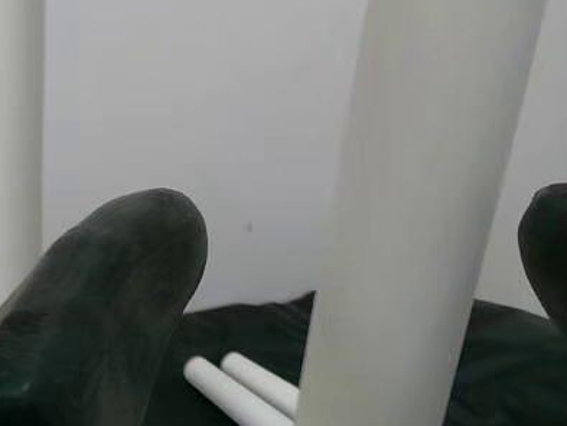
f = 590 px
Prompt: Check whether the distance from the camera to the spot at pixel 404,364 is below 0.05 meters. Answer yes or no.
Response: no

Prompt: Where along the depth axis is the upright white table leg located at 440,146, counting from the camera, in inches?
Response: around 4 inches

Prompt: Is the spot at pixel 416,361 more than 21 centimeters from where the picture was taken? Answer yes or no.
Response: no

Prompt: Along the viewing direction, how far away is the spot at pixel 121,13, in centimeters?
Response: around 51 centimeters

